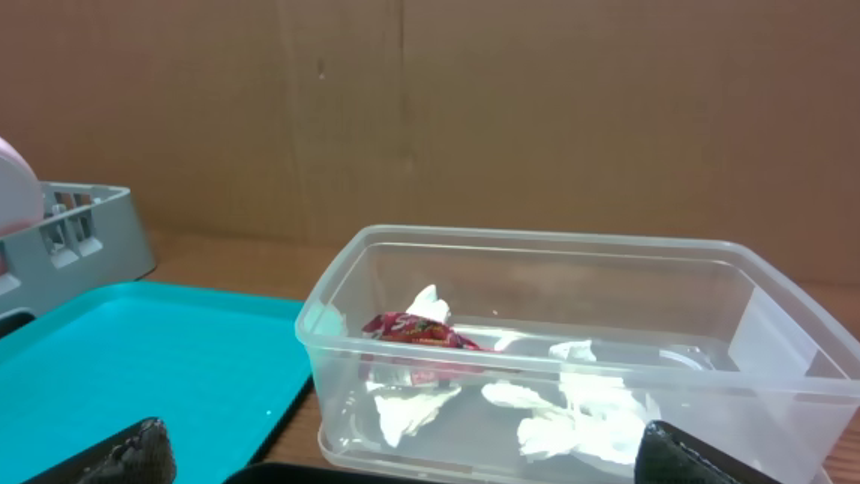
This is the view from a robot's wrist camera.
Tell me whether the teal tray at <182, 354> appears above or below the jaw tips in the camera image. above
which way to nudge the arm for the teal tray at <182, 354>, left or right left
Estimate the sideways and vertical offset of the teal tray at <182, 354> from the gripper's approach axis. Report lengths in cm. left by 20.5 cm; down by 18.7 cm
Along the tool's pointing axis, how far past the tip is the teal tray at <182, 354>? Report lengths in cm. roughly 30.0 cm
